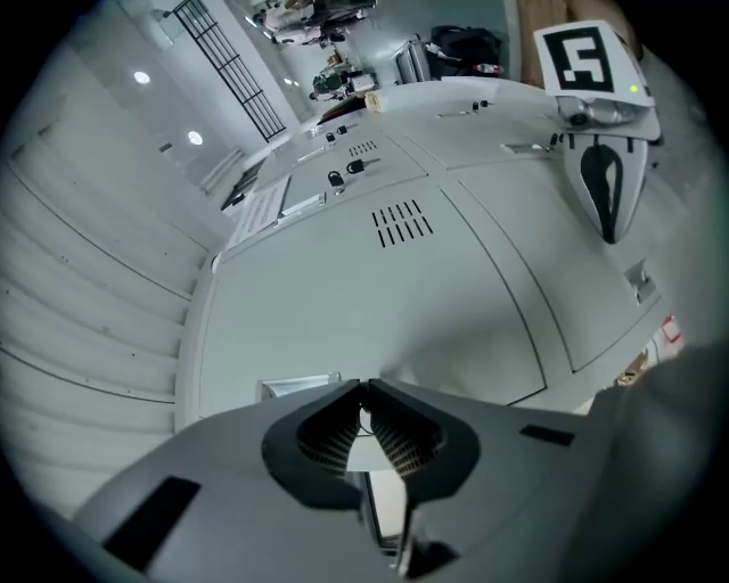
please estimate depth for point (264, 279) -> 23.1 centimeters
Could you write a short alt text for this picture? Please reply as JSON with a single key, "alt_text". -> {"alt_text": "Fisheye view past a dark gripper toward pale grey metal cabinet doors, with a second gripper carrying a black-and-white marker at the upper right."}
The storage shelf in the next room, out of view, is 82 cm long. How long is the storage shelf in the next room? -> 82 cm
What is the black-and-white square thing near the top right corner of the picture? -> It is a printed marker with a blocky black-and-white pattern, attached to a second gripper.
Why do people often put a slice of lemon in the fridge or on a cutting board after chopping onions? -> Lemon helps cut down lingering food smells.
Next, the distance between point (235, 305) and the door at pixel (375, 297). -> 22.1 centimeters
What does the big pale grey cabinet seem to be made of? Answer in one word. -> Metal
Report the depth value at the door at pixel (375, 297). -> 16.5 centimeters
